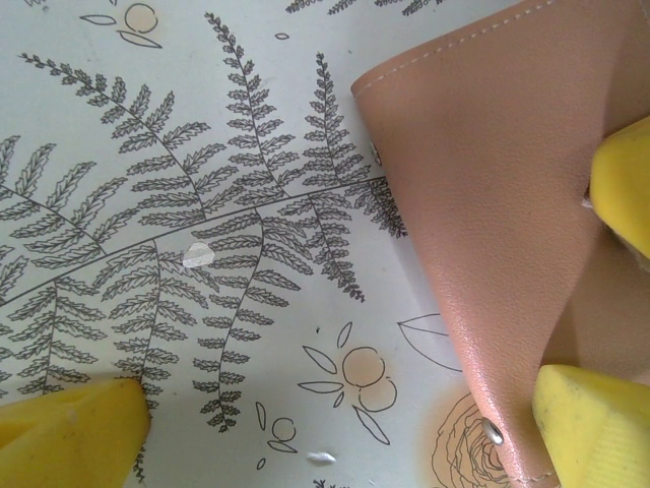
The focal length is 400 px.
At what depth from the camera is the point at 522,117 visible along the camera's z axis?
8.8cm

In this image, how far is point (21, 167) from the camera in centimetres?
9.1

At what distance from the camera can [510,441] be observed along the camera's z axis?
93 mm

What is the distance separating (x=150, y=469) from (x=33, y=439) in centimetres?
3.7

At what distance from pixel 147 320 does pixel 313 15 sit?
0.09 m

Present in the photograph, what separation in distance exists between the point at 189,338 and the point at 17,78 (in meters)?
0.07

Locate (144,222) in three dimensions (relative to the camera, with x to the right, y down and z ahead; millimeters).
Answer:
(-44, -5, 94)

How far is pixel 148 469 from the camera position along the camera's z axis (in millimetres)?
93

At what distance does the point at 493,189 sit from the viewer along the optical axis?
0.289ft

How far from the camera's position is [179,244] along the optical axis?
94 mm

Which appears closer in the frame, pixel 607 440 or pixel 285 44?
pixel 607 440

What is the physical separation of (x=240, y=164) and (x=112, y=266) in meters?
0.04

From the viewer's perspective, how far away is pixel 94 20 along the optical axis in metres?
0.09

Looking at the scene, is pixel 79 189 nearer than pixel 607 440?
No

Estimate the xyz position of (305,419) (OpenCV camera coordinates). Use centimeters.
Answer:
(-0.6, 4.3, 9.7)

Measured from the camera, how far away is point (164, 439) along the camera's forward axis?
9.4 centimetres
